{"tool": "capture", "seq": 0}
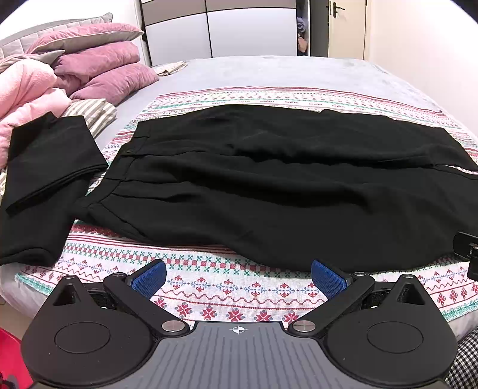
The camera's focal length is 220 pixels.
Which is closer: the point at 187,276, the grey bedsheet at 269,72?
The point at 187,276 is in front.

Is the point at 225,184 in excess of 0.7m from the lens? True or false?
False

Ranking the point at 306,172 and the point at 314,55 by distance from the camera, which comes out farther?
Farther: the point at 314,55

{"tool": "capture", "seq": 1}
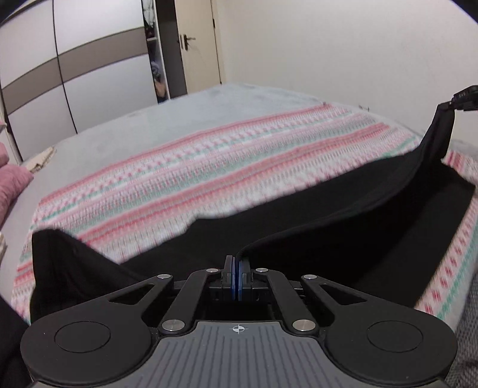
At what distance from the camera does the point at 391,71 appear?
Maybe 0.985m.

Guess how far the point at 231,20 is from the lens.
1.932m, roughly.

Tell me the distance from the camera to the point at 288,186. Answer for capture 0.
Depth: 0.298m.

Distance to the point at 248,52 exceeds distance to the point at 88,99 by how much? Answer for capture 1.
Around 0.549m deeper.

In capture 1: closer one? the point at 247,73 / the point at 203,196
The point at 203,196.

